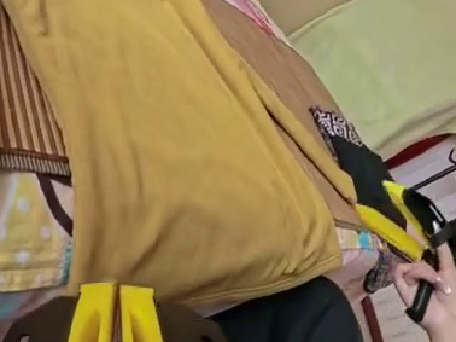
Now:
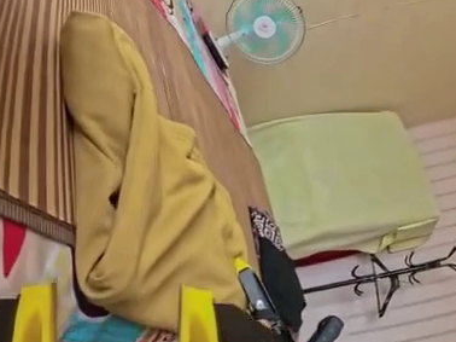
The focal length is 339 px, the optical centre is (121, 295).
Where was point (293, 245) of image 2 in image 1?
[380, 144]
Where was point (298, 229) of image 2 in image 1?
[378, 125]
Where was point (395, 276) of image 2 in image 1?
out of view
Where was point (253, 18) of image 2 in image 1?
out of view
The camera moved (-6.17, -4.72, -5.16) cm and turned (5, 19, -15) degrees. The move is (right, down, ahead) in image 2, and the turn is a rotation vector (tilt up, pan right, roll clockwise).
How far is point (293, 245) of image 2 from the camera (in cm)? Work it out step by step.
Same point in image 1: (380, 144)
Lens distortion: too large to triangulate
Estimated depth ≈ 213.6 cm
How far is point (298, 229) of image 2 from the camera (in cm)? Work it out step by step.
Same point in image 1: (378, 125)
Lens distortion: too large to triangulate
Estimated depth ≈ 209.3 cm
